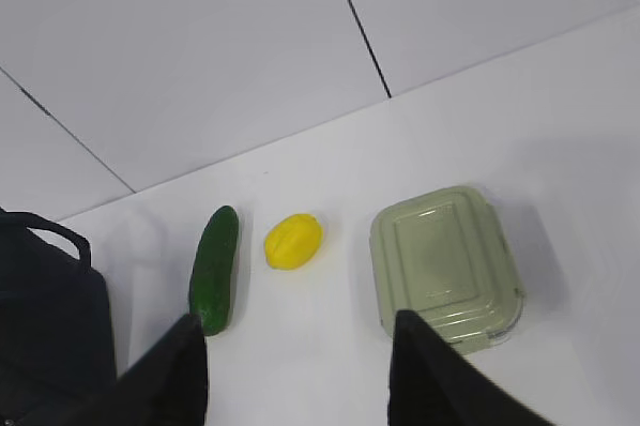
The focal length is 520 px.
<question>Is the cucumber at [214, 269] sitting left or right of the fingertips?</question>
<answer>left</answer>
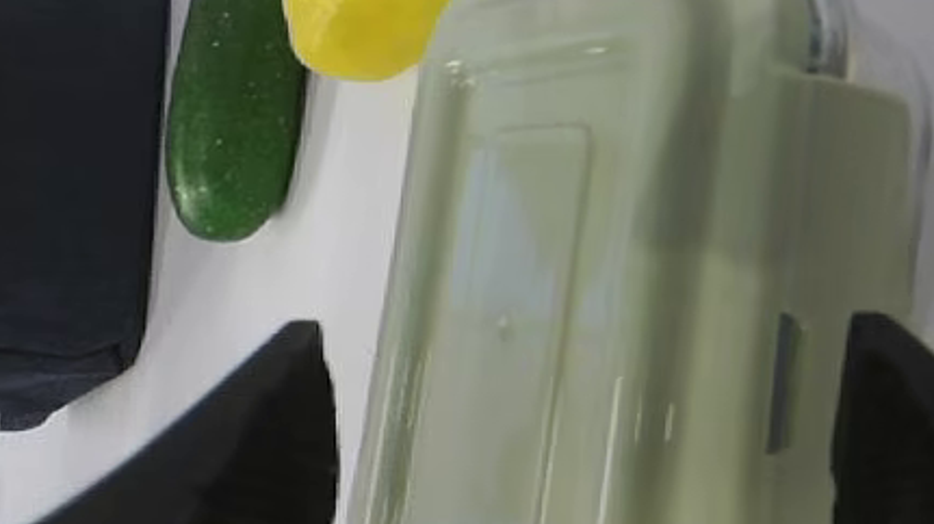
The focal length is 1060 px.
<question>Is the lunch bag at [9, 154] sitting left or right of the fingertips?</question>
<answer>left</answer>
